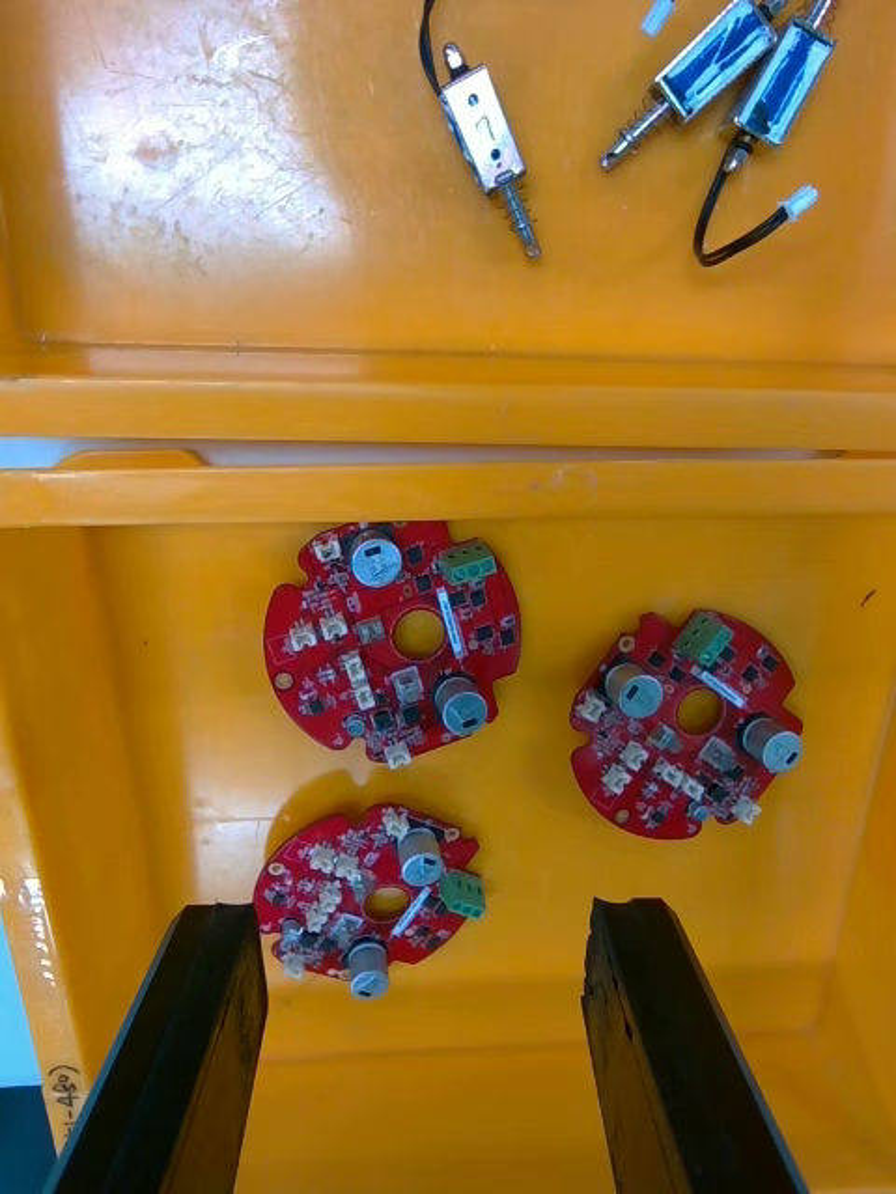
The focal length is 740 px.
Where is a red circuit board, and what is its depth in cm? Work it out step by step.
Pixel: (747, 678)
Edges: (626, 828), (738, 619)
Span in pixels = √((738 − 626)² + (828 − 619)²) = 237 px
Physical span ≈ 9.0 cm
Distance = focal length × physical span ÷ span in pixels = 740 × 9.0 ÷ 237 = 28.1 cm
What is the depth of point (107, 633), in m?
0.26
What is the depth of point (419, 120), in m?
0.21
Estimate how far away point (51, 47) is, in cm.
20.5
